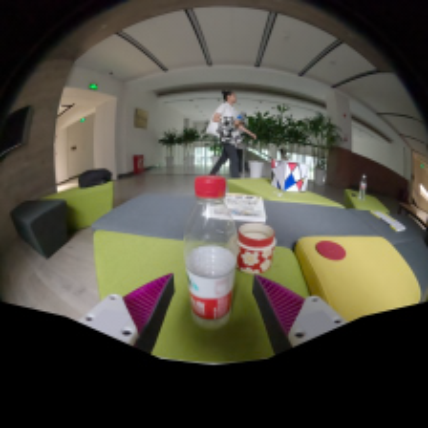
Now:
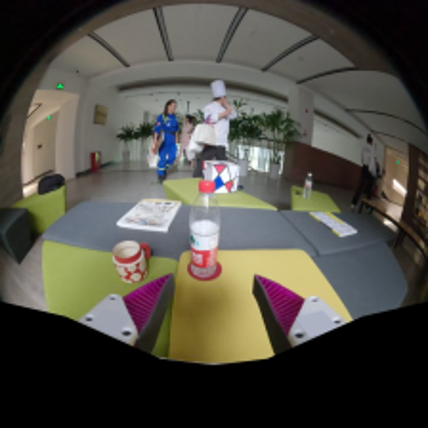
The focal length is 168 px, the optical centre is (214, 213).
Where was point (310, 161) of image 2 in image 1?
[351, 167]
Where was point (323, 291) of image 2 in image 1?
[404, 265]
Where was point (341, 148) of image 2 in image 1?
[375, 153]
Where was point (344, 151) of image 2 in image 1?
[379, 157]
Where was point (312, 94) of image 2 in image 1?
[347, 98]
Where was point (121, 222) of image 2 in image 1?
[208, 212]
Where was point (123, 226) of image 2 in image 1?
[211, 216]
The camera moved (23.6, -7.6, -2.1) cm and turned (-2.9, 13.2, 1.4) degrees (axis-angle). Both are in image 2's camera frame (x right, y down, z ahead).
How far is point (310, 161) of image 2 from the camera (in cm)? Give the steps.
In image 1: (351, 167)
Lens distortion: too large to triangulate
Depth by eye ≈ 426.7 cm
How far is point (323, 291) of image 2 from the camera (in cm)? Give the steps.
In image 1: (404, 265)
Lens distortion: too large to triangulate
Depth by eye ≈ 34.3 cm
